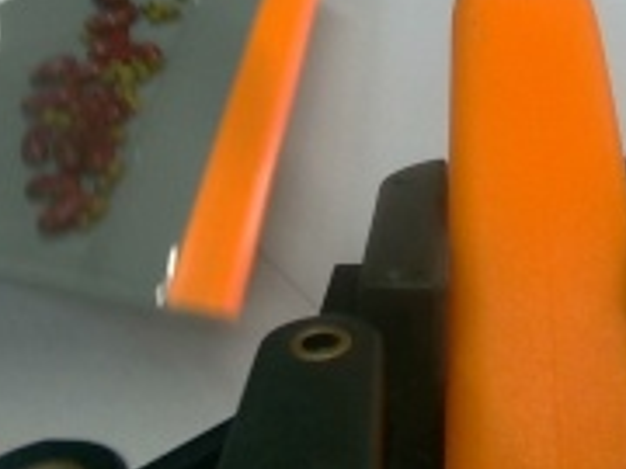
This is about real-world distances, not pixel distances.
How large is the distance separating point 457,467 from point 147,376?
15.7 centimetres

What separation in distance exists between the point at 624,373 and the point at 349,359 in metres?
0.029

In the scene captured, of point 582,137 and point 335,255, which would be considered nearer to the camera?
point 582,137

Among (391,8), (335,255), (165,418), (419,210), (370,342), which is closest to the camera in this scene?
(370,342)

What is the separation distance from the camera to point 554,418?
0.240 feet

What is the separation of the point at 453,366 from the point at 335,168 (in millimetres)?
179

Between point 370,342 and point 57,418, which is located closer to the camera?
point 370,342

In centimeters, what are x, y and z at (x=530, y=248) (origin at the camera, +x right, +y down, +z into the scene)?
(2.5, 0.2, 8.4)

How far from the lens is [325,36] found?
29.8 centimetres

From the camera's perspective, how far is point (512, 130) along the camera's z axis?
0.304 ft

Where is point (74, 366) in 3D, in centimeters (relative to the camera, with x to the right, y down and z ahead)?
(-6.3, 3.6, 22.6)

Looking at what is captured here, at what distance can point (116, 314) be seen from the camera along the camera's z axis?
23.4cm

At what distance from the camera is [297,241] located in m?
0.239

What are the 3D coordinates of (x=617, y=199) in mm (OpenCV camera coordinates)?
(36, -4, 86)

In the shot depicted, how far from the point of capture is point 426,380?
0.079 metres

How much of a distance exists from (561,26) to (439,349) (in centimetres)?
5.6

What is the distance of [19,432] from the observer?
0.711ft

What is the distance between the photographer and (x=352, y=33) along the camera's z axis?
11.66 inches

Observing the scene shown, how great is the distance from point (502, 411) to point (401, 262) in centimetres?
1.9

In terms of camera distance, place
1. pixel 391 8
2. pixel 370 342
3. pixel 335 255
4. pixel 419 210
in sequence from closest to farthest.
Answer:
pixel 370 342 → pixel 419 210 → pixel 335 255 → pixel 391 8

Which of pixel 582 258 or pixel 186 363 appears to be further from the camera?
pixel 186 363

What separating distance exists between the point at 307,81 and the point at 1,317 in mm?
125

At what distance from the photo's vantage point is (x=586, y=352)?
76mm
